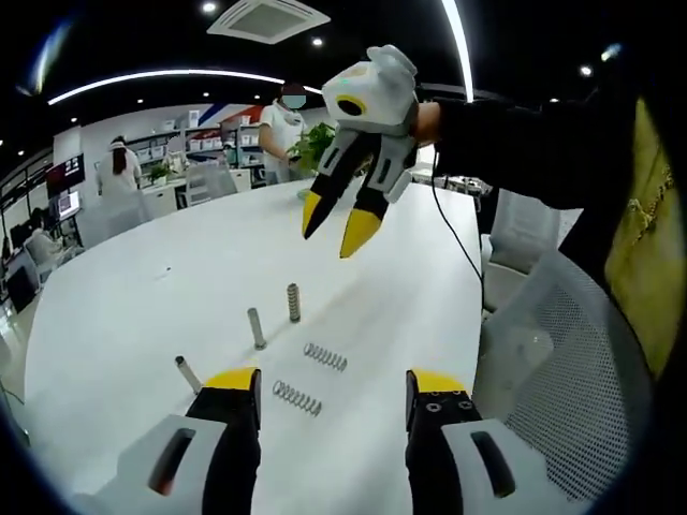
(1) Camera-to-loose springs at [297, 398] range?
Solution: 20.3 cm
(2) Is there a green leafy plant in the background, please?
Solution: Yes, there is.
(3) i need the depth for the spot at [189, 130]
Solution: 352.2 cm
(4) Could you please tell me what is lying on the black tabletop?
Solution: The tabletop is actually white; springs and small metal cylinders are on it.
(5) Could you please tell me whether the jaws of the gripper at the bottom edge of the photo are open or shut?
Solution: The jaws at the bottom edge are open, with a gap between them.
